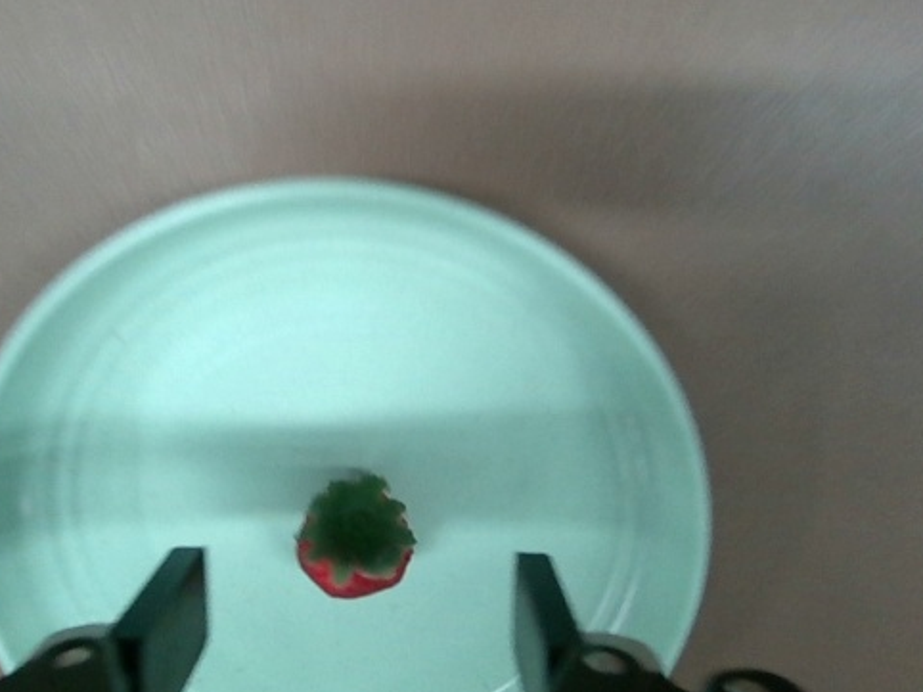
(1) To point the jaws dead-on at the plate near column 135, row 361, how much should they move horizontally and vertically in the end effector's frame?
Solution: Left by 64 millimeters; up by 50 millimeters.
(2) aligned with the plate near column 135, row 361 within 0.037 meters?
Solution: No.
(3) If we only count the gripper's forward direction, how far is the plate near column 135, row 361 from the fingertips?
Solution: 44 millimeters.
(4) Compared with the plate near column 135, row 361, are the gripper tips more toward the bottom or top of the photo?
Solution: Bottom.
